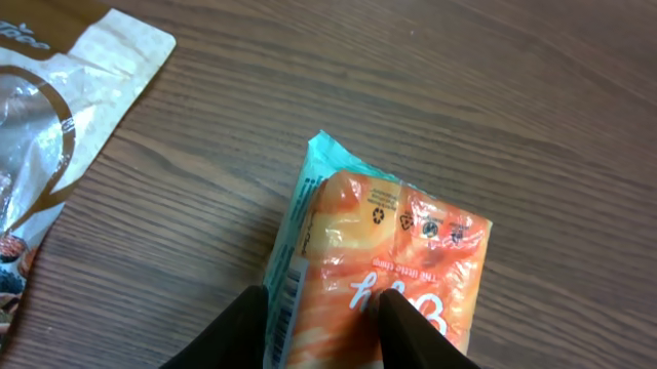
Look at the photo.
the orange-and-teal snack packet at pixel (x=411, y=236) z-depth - 97 millimetres
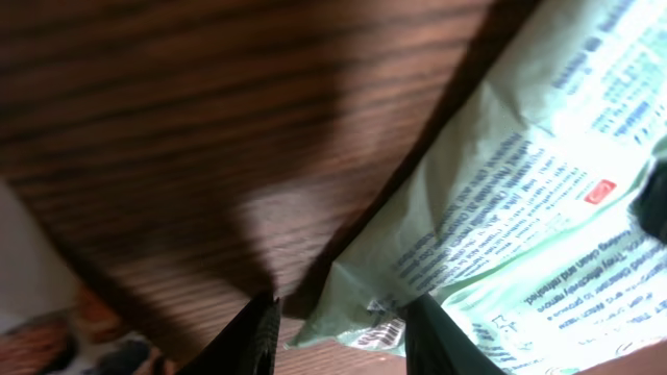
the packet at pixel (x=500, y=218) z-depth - 74 millimetres
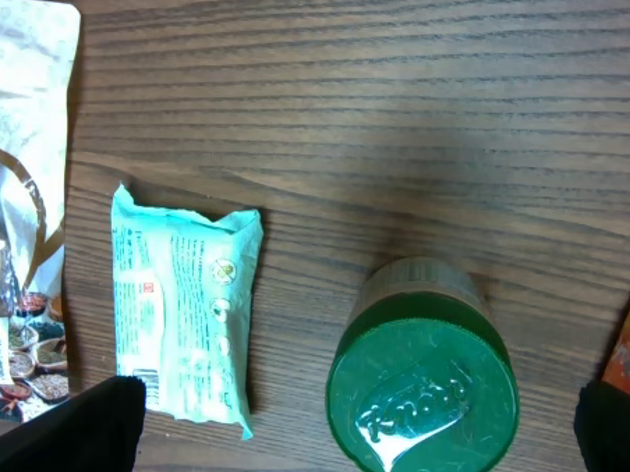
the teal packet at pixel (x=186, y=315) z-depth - 234 millimetres
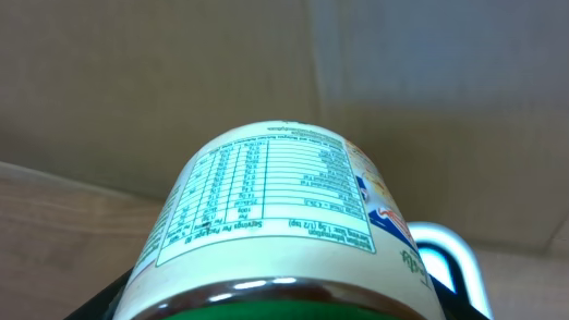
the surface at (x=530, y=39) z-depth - 147 millimetres
